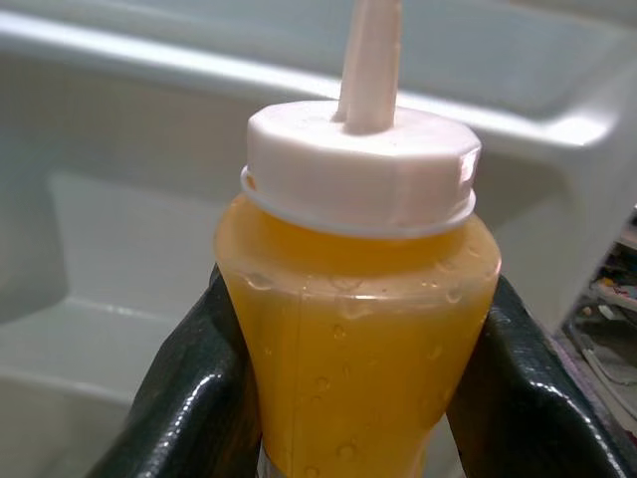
Query: the depth at the sauce bottle @ (358, 330)? [mm]
Result: Maybe 55 millimetres.
Query: Tell me how far into the scene the surface at (223, 239) sits, measured from the camera. [mm]
Result: Approximately 65 millimetres.
Query: I want the one farther from the camera, the surface at (30, 322) or the surface at (370, 145).
Result: My answer is the surface at (30, 322).
Query: Which one is closer up, the surface at (335, 455) or the surface at (166, 48)?
Result: The surface at (335, 455) is closer.
Query: Give me the range from the camera to the surface at (147, 61). [mm]
Result: It's roughly 160 millimetres from the lens.
Query: How far into the scene is the surface at (447, 287), counting from the camera? [mm]
Result: Approximately 57 millimetres.
Query: Not the pixel distance, the real one: how far is the sauce bottle @ (358, 330) from the surface at (447, 287)? [mm]
Result: Roughly 14 millimetres.
